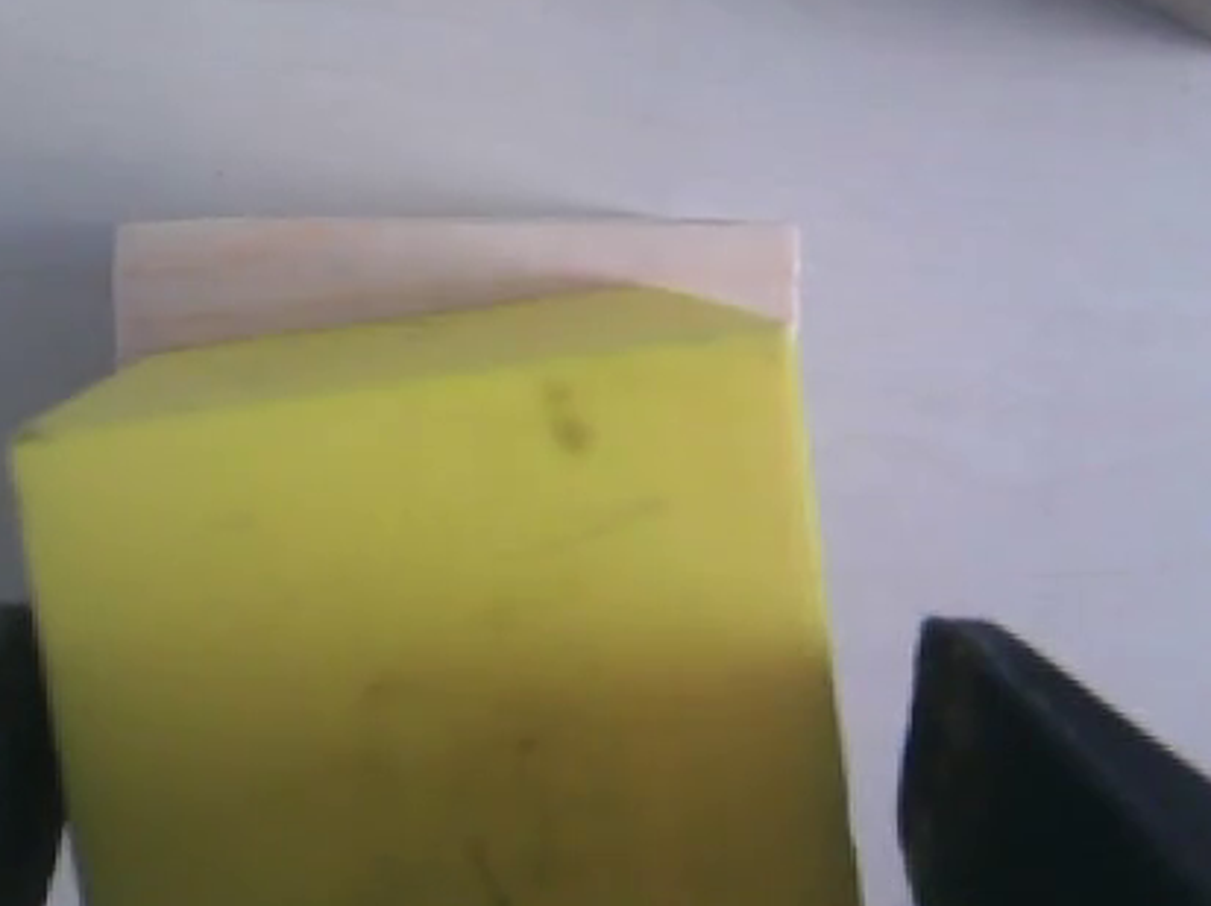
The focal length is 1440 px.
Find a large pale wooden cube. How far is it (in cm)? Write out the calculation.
Pixel: (438, 268)
Edge pixels: (112, 294), (800, 255)
Span in pixels = √((800 − 112)² + (294 − 255)²) = 689 px
Actual span ≈ 8.0 cm
Distance = focal length × actual span ÷ span in pixels = 1440 × 8.0 ÷ 689 = 16.7 cm
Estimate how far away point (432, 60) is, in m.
0.241
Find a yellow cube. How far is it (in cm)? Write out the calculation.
Pixel: (438, 696)
Edge pixels: (67, 772), (828, 669)
Span in pixels = √((828 − 67)² + (772 − 669)²) = 768 px
Actual span ≈ 5.8 cm
Distance = focal length × actual span ÷ span in pixels = 1440 × 5.8 ÷ 768 = 10.9 cm
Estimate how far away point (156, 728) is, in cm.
10.9
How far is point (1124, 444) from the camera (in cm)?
25.6
